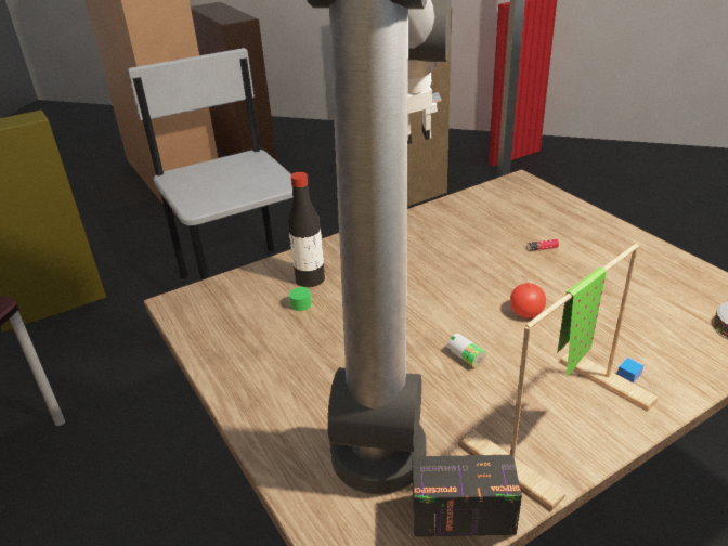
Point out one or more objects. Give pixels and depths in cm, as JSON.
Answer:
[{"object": "cylinder", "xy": [300, 299], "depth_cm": 124.7}, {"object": "block", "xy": [629, 369], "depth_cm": 105.5}, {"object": "battery", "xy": [466, 350], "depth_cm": 110.2}]

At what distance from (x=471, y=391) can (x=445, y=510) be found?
274 mm

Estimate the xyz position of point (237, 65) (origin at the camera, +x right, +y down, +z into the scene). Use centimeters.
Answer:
(-45.7, -75.2, 241.9)

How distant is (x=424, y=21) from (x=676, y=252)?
0.82 meters

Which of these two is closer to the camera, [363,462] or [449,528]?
[449,528]

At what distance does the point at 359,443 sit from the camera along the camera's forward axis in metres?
0.88

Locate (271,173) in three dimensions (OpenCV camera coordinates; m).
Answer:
(-0.339, -0.363, 2.436)

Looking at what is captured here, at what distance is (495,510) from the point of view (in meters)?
0.82

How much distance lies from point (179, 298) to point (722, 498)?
1486 millimetres

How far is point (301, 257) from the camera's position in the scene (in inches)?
50.66

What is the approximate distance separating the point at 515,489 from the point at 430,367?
0.33m

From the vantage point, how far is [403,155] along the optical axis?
2.374 feet

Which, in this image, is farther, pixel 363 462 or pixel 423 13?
pixel 363 462

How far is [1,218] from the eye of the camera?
7.506 feet

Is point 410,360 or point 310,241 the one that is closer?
point 410,360

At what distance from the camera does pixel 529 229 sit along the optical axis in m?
1.48

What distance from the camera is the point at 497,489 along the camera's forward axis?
81.0 cm

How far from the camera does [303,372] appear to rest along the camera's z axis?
44.11 inches
